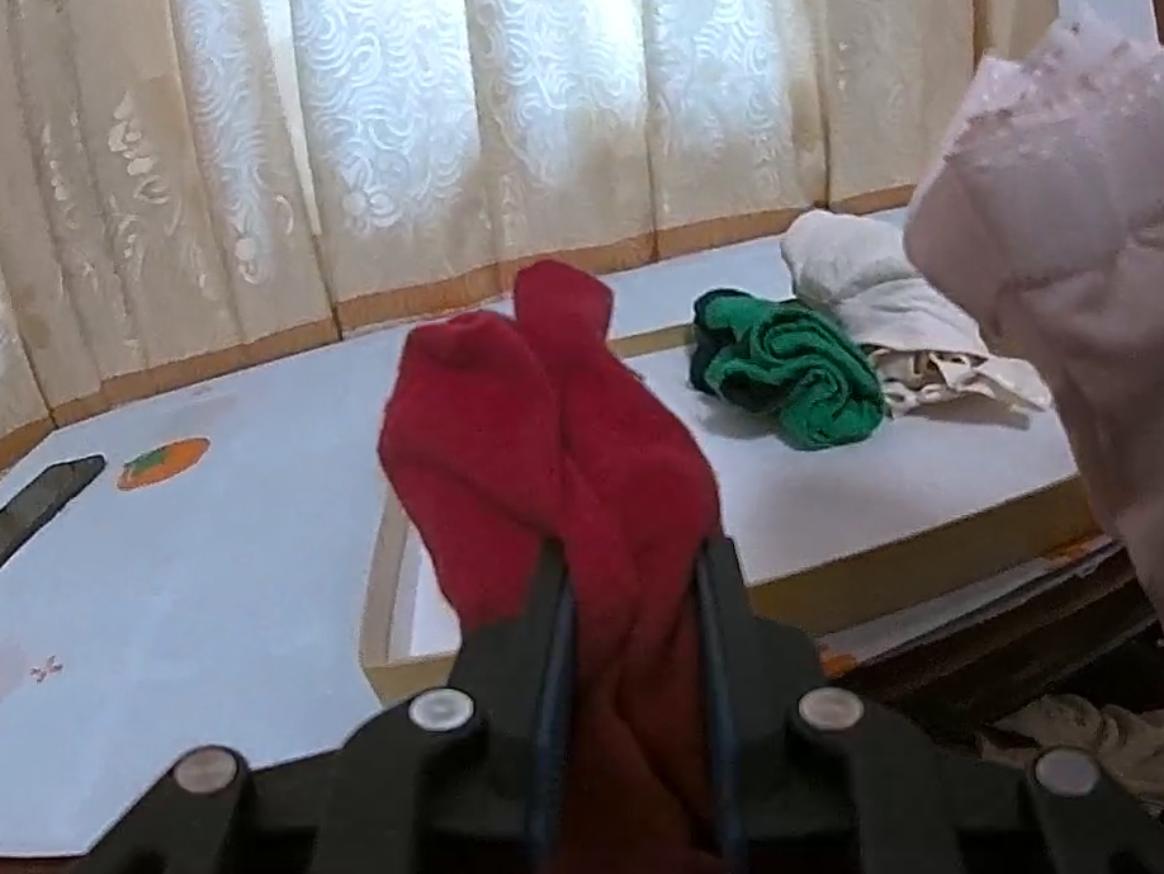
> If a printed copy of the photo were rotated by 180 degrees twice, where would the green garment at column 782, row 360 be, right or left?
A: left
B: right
B
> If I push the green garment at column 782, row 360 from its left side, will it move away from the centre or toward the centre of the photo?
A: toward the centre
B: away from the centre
B
